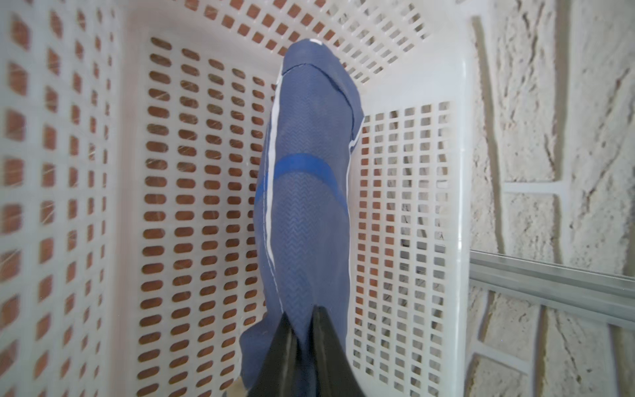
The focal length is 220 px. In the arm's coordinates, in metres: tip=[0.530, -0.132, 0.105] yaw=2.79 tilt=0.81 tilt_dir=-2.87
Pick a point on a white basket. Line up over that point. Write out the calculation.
White basket: pixel (131, 287)
Going straight down, the gripper lands at: (234, 269)
Gap right in the image ~ -0.058 m
Gap up in the image ~ 0.002 m
Image right, in the arm's axes = (cos(yaw), sin(yaw)) = (cos(2.79), sin(2.79)) = (-0.939, 0.344)
Image up, in the arm's axes = (-sin(yaw), cos(yaw)) = (-0.344, -0.939)
Move = gap right * image right + gap up * image up = -0.058 * (-0.939, 0.344) + 0.002 * (-0.344, -0.939) = (0.054, -0.022) m
New position = tip + move = (0.530, -0.132) + (0.054, -0.022) = (0.584, -0.154) m
Length of the move = sqrt(0.054**2 + (-0.022)**2) = 0.058 m
Lined up already (within 0.02 m)? 0.058 >= 0.02, so no
